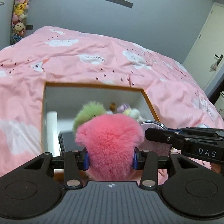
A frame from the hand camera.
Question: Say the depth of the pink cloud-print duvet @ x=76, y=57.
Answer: 635 mm

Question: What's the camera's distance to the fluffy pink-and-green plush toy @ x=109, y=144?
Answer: 114 mm

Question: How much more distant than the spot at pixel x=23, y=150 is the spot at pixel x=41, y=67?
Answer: 237 mm

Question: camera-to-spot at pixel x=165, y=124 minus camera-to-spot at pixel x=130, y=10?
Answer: -1111 mm

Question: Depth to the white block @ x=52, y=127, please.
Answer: 271 mm

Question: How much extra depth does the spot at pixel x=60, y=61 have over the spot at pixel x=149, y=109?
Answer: 161 mm

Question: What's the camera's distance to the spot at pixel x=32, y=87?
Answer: 361 mm

